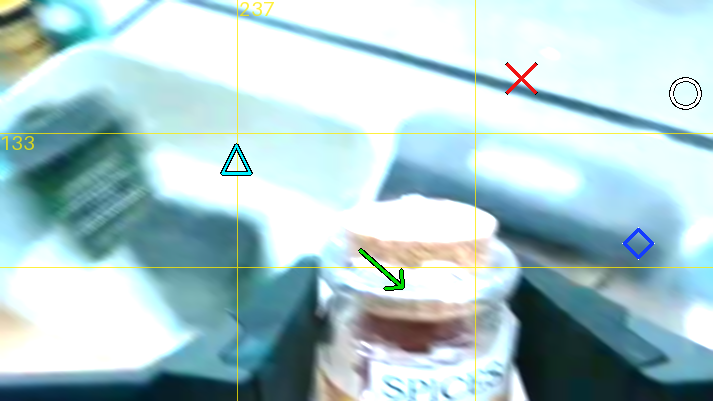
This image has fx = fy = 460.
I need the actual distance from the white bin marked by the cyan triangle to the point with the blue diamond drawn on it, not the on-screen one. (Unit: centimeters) 24.4 cm.
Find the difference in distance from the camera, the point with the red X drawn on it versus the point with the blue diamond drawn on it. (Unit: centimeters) 147.0 cm.
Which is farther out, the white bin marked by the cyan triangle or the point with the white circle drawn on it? The point with the white circle drawn on it.
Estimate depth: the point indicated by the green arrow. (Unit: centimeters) 8.1 cm.
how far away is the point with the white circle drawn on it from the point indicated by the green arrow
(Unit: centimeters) 207.4 cm.
